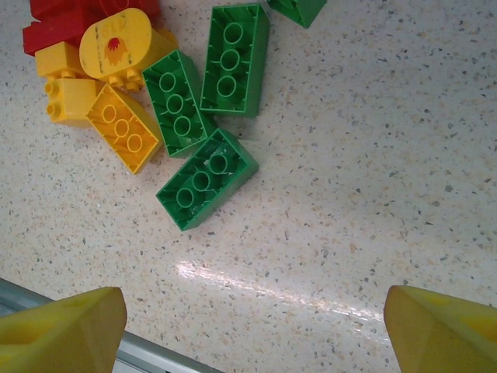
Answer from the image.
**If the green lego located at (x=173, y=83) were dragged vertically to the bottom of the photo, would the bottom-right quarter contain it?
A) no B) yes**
A

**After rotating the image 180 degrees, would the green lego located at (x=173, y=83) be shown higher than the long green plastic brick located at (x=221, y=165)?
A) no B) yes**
A

